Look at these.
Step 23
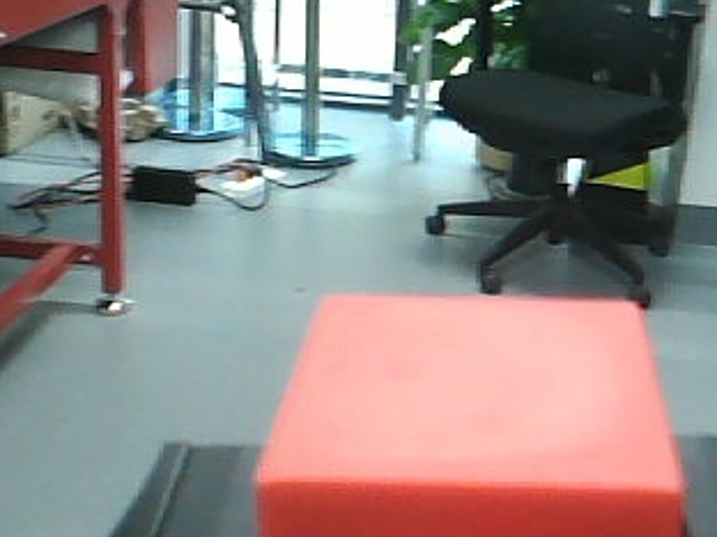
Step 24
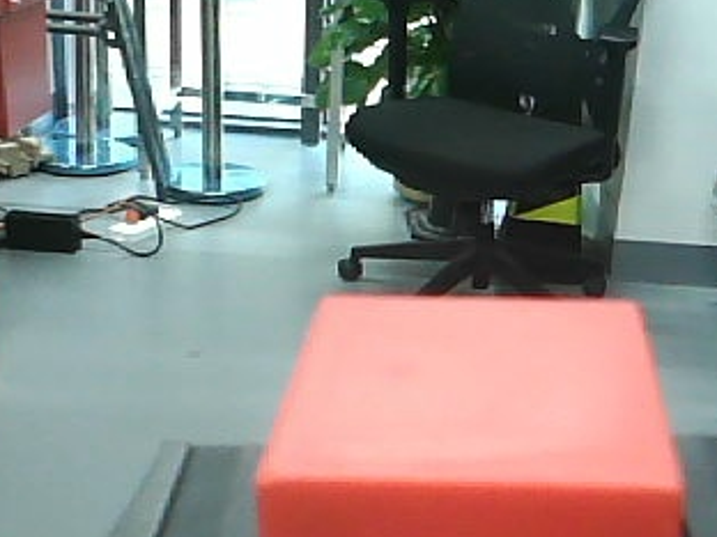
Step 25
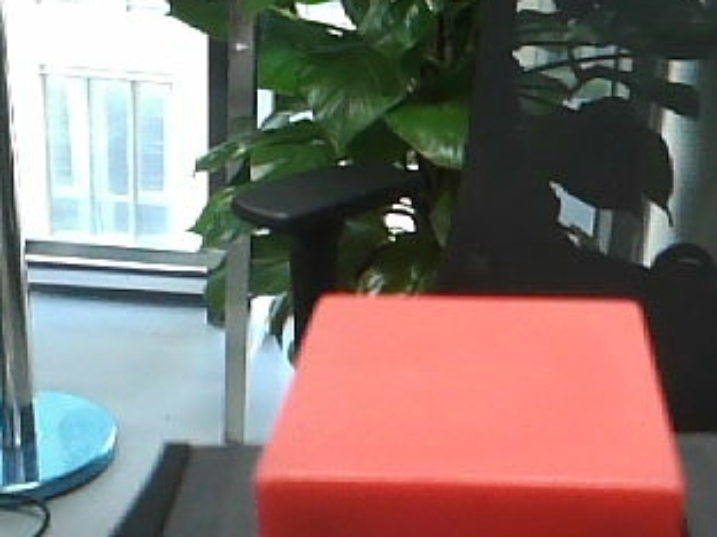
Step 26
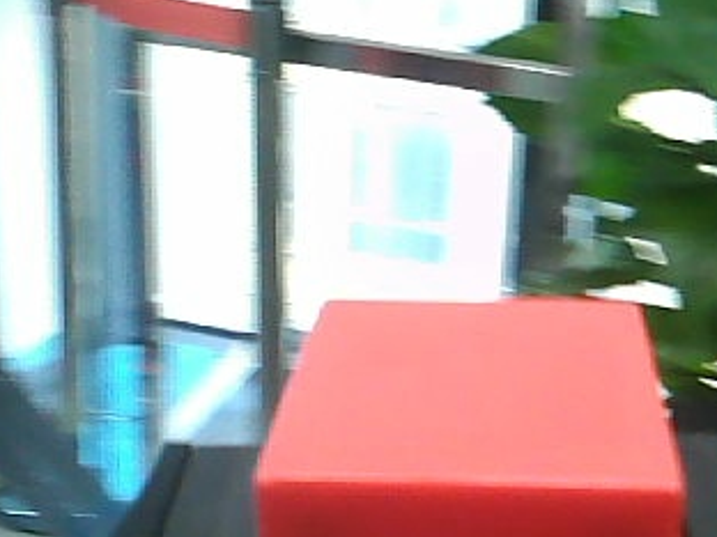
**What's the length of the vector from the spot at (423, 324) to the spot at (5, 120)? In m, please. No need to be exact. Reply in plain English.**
Somewhere around 2.0 m.

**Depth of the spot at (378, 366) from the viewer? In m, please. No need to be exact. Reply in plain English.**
0.1 m from the camera.

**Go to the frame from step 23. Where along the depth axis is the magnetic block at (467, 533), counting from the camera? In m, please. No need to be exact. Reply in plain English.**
That's 0.1 m.

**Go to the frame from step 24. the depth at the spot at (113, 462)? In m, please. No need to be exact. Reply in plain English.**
I'd estimate 2.0 m.

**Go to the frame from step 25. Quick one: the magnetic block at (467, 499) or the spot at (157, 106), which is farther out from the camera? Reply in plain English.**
The spot at (157, 106), it's more distant.

